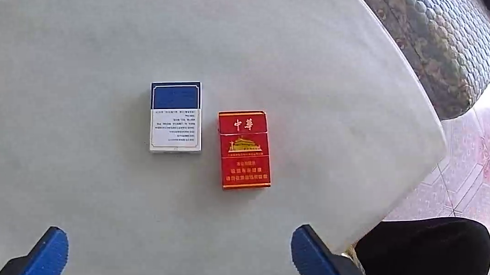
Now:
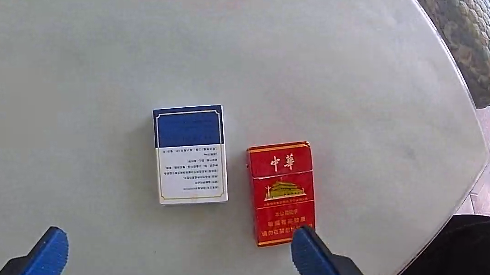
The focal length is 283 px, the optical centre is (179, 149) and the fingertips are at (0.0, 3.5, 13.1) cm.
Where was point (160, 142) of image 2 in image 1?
[154, 105]
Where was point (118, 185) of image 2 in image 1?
[117, 137]
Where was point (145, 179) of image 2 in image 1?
[139, 133]
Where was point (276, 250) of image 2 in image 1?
[238, 194]
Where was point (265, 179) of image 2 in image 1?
[230, 136]
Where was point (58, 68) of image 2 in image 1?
[79, 51]
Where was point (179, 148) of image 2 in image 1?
[167, 110]
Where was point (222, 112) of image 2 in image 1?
[200, 87]
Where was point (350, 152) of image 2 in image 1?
[306, 126]
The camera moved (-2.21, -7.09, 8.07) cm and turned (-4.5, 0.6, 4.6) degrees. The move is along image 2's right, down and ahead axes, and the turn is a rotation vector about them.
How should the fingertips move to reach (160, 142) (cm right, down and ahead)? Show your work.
Same point in image 1: (154, 105)
Lens distortion: small
Without the rotation = (154, 105) rotated by (4.5, -0.6, -4.6) degrees = (146, 84)
Disparity in y = 84 - 142 = -58 px
Pixels from centre = 84 - 149 = -65 px
Depth = (focal length × move down - pixels from centre × move ahead) / disparity = (283 × (-7.09) - (-65) × 8.07) / (-58) = (-2006.47 - (-524.55)) / (-58) = -1481.92 / (-58) = 25.6 cm
Right of the camera = (x - centre x) × depth / focal length = (160 - 179) × 25.6 / 283 = -1.7 cm
Down from the camera = (y - centre y) × depth / focal length = (142 - 149) × 25.6 / 283 = -0.6 cm
Offset = (right, down, depth) - fingertips = (-1.7, -0.6, 25.6) - (0.0, 3.5, 13.1) = (-1.7, -4.1, 12.5) cm
Would closing now pinch that exact spot? no
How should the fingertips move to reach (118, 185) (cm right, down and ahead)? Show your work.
Same point in image 1: (117, 137)
Lens distortion: small
Without the rotation = (117, 137) rotated by (4.5, -0.6, -4.6) degrees = (112, 120)
Disparity in y = 120 - 185 = -65 px
Pixels from centre = 120 - 149 = -29 px
Depth = (focal length × move down - pixels from centre × move ahead) / disparity = (283 × (-7.09) - (-29) × 8.07) / (-65) = (-2006.47 - (-234.03)) / (-65) = -1772.44 / (-65) = 27.3 cm
Right of the camera = (x - centre x) × depth / focal length = (118 - 179) × 27.3 / 283 = -5.9 cm
Down from the camera = (y - centre y) × depth / focal length = (185 - 149) × 27.3 / 283 = 3.5 cm
Offset = (right, down, depth) - fingertips = (-5.9, 3.5, 27.3) - (0.0, 3.5, 13.1) = (-5.9, 0.0, 14.2) cm
Would closing now pinch that exact spot? no
